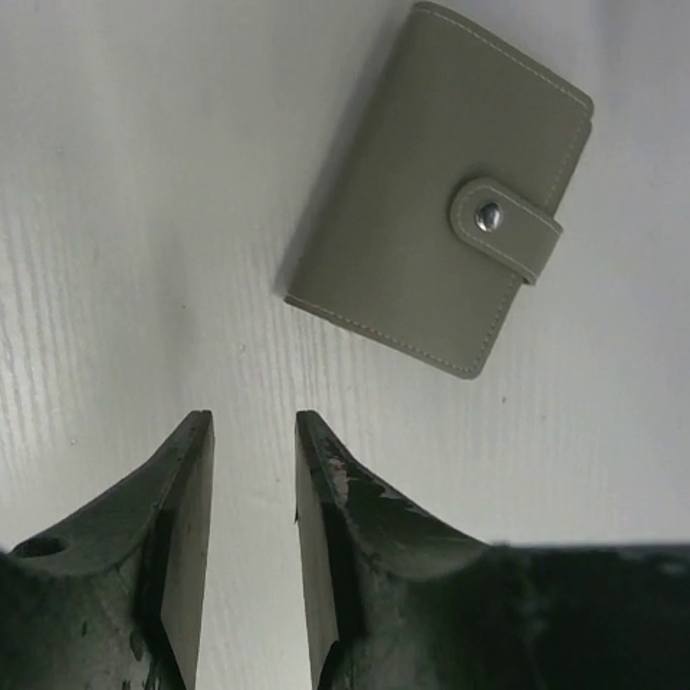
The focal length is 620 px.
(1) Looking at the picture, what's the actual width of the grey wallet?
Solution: Approximately 7.7cm
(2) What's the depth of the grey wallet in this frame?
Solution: Approximately 20.3cm
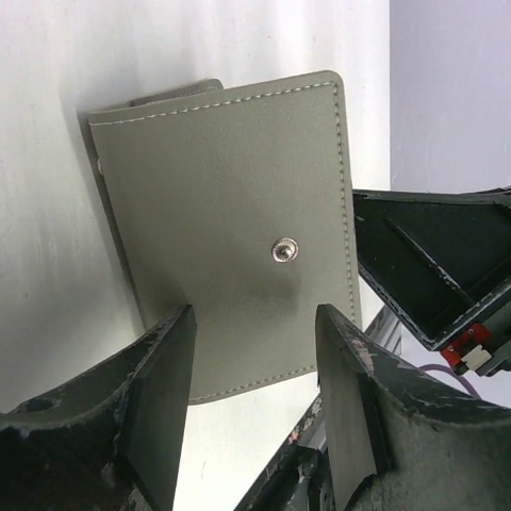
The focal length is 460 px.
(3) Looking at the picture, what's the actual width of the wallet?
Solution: Approximately 7.2cm
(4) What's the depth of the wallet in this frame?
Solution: Approximately 12.9cm
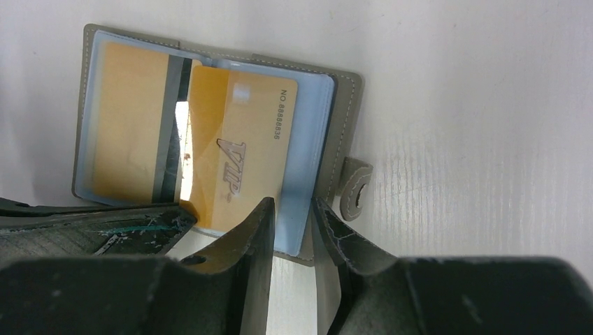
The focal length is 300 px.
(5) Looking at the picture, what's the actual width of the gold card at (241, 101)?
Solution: Approximately 5.3cm
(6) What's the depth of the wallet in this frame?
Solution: Approximately 15.7cm
